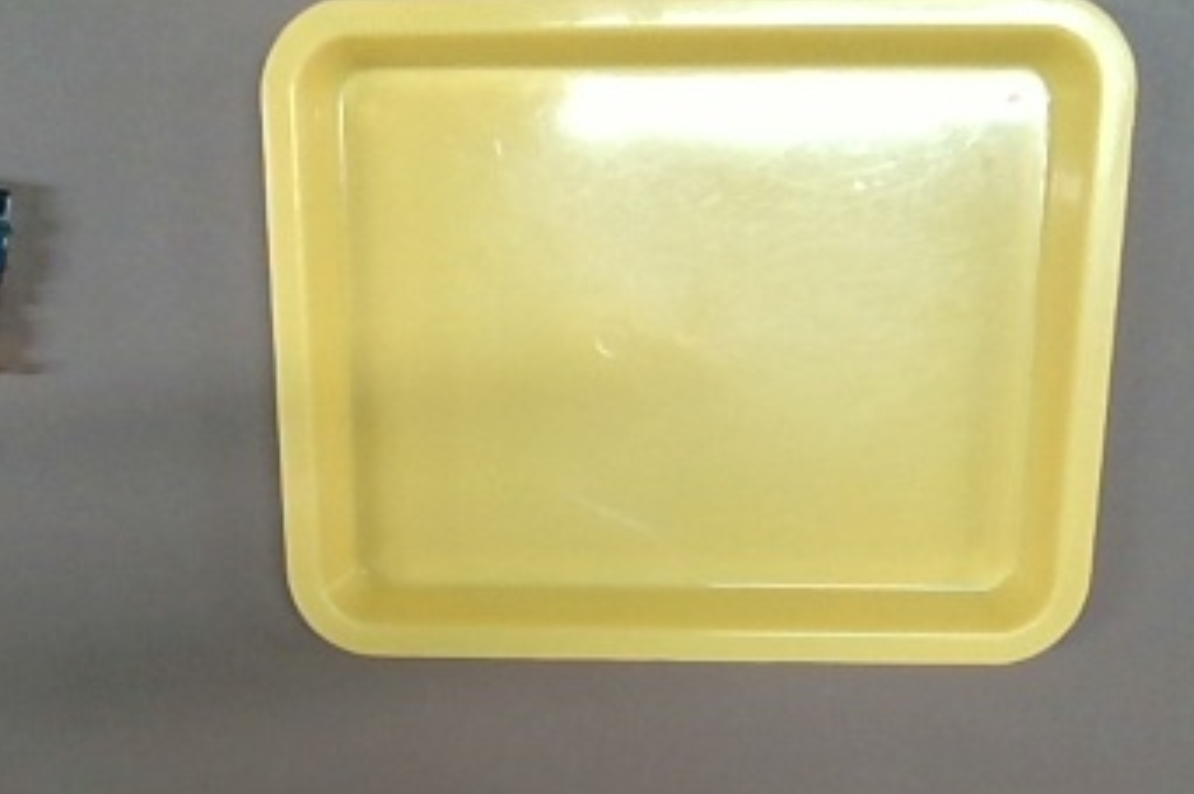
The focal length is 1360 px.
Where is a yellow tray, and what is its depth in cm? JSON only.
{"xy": [684, 638], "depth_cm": 57.1}
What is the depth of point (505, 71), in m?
0.54
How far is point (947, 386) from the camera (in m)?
0.56
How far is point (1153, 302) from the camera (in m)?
0.55
